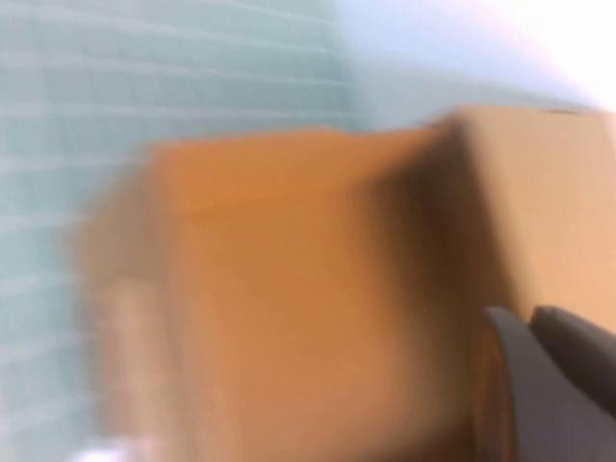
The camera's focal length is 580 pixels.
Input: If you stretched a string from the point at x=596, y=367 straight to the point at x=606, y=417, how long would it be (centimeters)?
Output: I get 2.2 cm.
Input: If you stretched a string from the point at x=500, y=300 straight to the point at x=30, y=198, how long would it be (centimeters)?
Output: I get 36.5 cm.
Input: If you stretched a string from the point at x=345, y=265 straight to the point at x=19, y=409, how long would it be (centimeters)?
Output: I get 25.4 cm.
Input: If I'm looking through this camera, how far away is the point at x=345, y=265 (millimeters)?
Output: It's 445 mm away.
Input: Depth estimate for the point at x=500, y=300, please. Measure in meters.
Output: That's 0.405 m.
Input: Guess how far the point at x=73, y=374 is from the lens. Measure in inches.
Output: Approximately 17.6 in.
